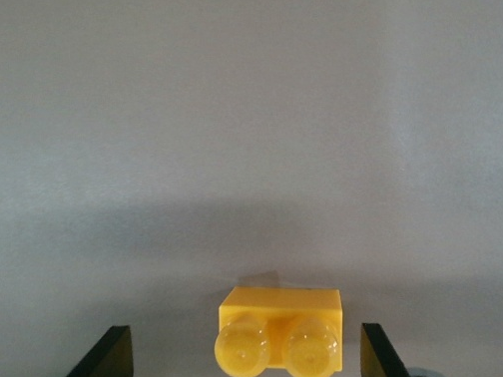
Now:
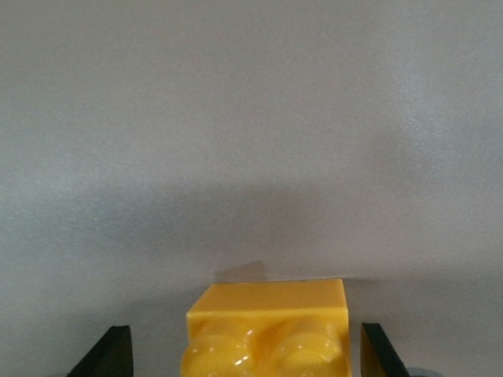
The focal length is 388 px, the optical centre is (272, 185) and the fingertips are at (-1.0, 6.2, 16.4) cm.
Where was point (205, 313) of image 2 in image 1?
[232, 307]
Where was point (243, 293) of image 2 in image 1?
[260, 295]
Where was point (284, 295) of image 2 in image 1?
[294, 298]
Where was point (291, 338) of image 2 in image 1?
[299, 329]
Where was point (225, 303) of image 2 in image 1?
[247, 301]
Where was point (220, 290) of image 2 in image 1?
[242, 291]
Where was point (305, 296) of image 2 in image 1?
[310, 300]
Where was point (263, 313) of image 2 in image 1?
[277, 310]
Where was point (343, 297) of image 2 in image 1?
[340, 303]
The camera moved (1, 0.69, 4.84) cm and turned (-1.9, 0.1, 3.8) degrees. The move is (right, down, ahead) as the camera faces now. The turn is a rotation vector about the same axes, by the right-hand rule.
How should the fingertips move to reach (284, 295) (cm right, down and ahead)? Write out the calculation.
Match in image 1: (294, 298)
Lens distortion: small
Corrected for the turn = (294, 298) rotated by (1.9, -0.1, -3.8) degrees = (300, 283)
Disparity in x = 300 - 284 = 16 px
Pixels from centre = 300 - 272 = 28 px
Depth = (focal length * move right - pixels from centre * move ahead) / disparity = (388 * 1 - 28 * 4.84) / 16 = (388 - 135.52) / 16 = 252.48 / 16 = 15.8 cm
Right of the camera = (x - centre x) * depth / focal length = (284 - 272) * 15.8 / 388 = 0.5 cm
Down from the camera = (y - centre y) * depth / focal length = (295 - 185) * 15.8 / 388 = 4.5 cm
Offset = (right, down, depth) - fingertips = (0.5, 4.5, 15.8) - (-1.0, 6.2, 16.4) = (1.5, -1.7, -0.6) cm
Between the fingers? maybe
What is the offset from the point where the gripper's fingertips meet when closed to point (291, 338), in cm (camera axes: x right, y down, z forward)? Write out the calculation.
Match in image 1: (299, 329)
Lens distortion: small
Corrected for the turn = (299, 329) rotated by (1.9, -0.1, -3.8) degrees = (307, 312)
Disparity in y = 312 - 338 = -26 px
Pixels from centre = 312 - 185 = 127 px
Depth = (focal length * move down - pixels from centre * move ahead) / disparity = (388 * 0.69 - 127 * 4.84) / (-26) = (267.72 - 614.68) / (-26) = -346.96 / (-26) = 13.3 cm
Right of the camera = (x - centre x) * depth / focal length = (291 - 272) * 13.3 / 388 = 0.7 cm
Down from the camera = (y - centre y) * depth / focal length = (338 - 185) * 13.3 / 388 = 5.2 cm
Offset = (right, down, depth) - fingertips = (0.7, 5.2, 13.3) - (-1.0, 6.2, 16.4) = (1.7, -1.0, -3.1) cm
Between the fingers? maybe
